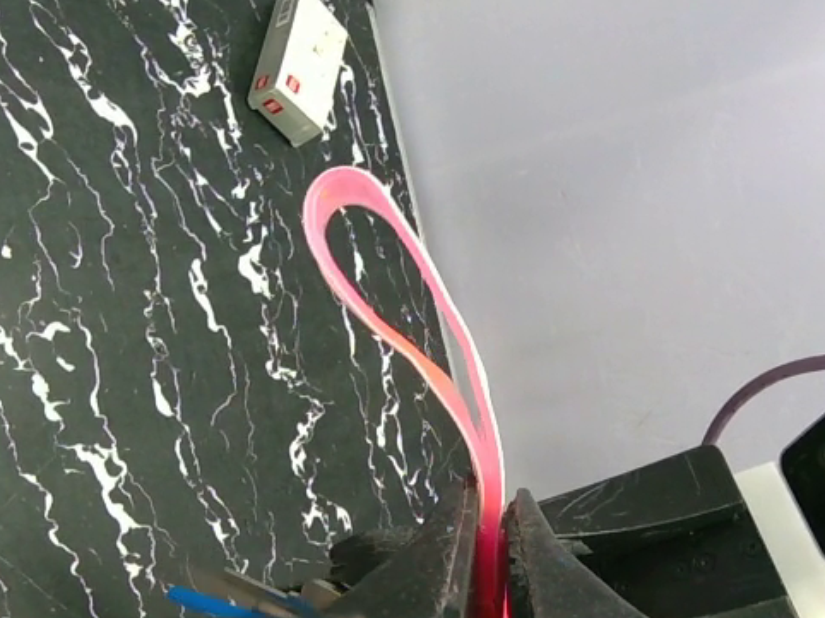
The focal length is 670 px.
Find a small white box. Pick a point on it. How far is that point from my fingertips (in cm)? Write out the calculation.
Where the fingertips would meet: at (491, 482), depth ≈ 14.9 cm
Small white box: at (293, 89), depth ≈ 52.6 cm
Forward = object depth - fingertip depth = 52.6 - 14.9 = 37.7 cm
Right of the fingertips ≈ -16.2 cm
Down from the fingertips ≈ -26.2 cm
Straight-line distance = √(forward² + right² + down²) = √(37.7² + (-16.2)² + (-26.2)²) = 48.7 cm
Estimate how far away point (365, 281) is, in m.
0.635
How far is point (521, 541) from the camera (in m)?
0.100
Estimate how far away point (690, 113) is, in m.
0.618
